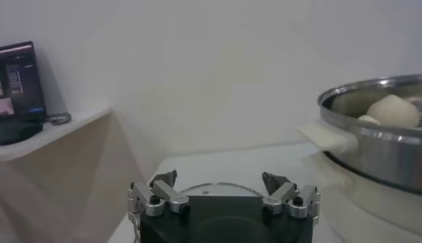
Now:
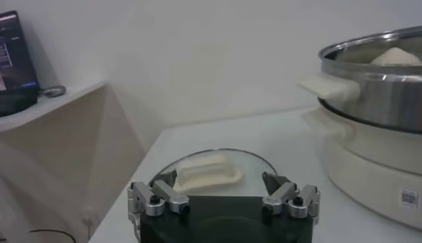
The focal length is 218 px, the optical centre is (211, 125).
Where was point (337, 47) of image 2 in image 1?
[336, 91]
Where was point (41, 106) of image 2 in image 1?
[46, 134]
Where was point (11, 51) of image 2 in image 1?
[23, 77]
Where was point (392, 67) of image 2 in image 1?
[388, 127]
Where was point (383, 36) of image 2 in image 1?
[380, 82]
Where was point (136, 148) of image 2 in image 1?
[137, 175]
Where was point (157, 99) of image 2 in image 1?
[160, 128]
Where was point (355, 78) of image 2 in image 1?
[352, 130]
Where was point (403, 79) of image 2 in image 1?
[399, 138]
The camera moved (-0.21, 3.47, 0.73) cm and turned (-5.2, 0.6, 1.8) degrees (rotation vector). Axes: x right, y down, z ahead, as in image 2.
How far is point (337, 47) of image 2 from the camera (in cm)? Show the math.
Match in image 1: (336, 91)
Lens distortion: small
Corrected for the turn = (336, 91) rotated by (5.2, -0.6, -1.8) degrees = (334, 67)
Disparity in y = 67 - 47 = 20 px
Pixels from centre = 67 - 125 = -58 px
Depth = (focal length * move down - pixels from centre * move ahead) / disparity = (218 * 3.47 - (-58) * 0.73) / 20 = (756.46 - (-42.34)) / 20 = 798.8 / 20 = 39.9 cm
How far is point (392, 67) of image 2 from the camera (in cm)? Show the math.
Match in image 1: (388, 127)
Lens distortion: small
Corrected for the turn = (388, 127) rotated by (5.2, -0.6, -1.8) degrees = (385, 102)
Disparity in y = 102 - 67 = 35 px
Pixels from centre = 102 - 125 = -23 px
Depth = (focal length * move down - pixels from centre * move ahead) / disparity = (218 * 3.47 - (-23) * 0.73) / 35 = (756.46 - (-16.79)) / 35 = 773.25 / 35 = 22.1 cm
